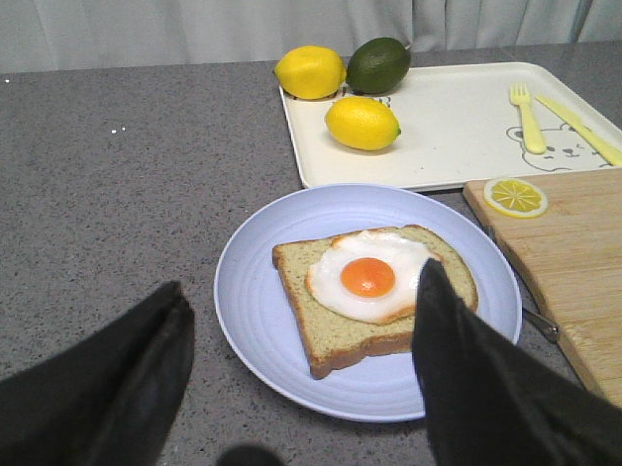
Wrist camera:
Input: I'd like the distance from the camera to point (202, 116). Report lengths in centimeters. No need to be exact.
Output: Roughly 60 cm.
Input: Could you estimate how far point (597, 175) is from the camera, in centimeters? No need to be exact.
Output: Roughly 48 cm.
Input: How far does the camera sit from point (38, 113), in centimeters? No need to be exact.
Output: Roughly 60 cm.
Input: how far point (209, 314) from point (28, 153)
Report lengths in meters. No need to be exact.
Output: Roughly 0.32 m.
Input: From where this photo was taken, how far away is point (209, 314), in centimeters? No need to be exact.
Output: Roughly 38 cm.
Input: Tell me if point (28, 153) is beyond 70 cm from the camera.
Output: No.
